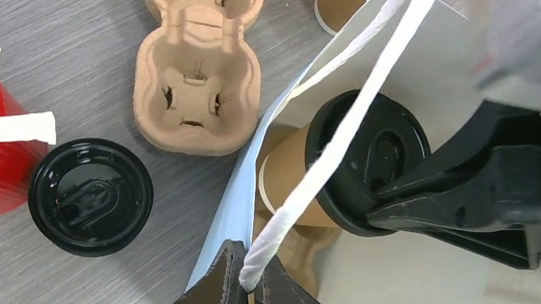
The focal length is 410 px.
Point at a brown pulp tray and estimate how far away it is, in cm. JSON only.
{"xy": [197, 92], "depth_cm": 38.2}
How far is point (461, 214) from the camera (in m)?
0.157
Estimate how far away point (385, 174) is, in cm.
24.2
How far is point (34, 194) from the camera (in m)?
0.293
